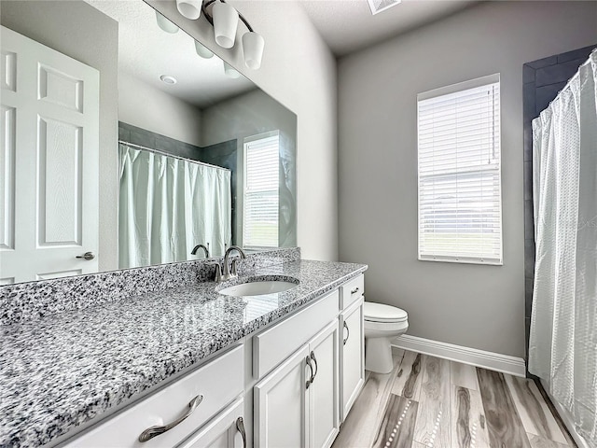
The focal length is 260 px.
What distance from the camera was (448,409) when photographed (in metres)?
1.53

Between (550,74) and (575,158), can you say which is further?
(550,74)

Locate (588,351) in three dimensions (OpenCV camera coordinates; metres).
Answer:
(1.20, 0.53, 1.08)

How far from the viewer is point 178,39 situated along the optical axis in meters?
1.12

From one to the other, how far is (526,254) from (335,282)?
5.19ft

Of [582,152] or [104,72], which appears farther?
[582,152]

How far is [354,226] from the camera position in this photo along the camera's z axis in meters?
2.52

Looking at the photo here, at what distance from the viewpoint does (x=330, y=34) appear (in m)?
2.30

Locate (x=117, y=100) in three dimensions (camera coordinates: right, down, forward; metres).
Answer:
(-0.64, -0.43, 0.92)

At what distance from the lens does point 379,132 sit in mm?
2391

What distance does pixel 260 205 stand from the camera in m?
1.61

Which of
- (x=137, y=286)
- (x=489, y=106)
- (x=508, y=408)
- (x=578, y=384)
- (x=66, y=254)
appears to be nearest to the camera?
(x=66, y=254)

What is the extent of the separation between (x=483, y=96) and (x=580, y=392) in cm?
192

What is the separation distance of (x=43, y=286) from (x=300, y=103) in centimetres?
184

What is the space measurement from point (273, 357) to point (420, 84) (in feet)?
7.91

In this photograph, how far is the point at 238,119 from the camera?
4.73 feet

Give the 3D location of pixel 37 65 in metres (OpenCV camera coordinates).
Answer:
(-0.72, -0.44, 0.72)

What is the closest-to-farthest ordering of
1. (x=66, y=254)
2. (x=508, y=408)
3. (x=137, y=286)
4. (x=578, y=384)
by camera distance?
(x=66, y=254) → (x=137, y=286) → (x=578, y=384) → (x=508, y=408)

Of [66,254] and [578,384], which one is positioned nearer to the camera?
[66,254]

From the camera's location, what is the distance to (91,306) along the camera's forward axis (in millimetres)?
808

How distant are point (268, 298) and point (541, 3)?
266 cm

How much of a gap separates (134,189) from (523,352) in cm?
260

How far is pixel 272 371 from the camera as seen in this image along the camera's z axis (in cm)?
81
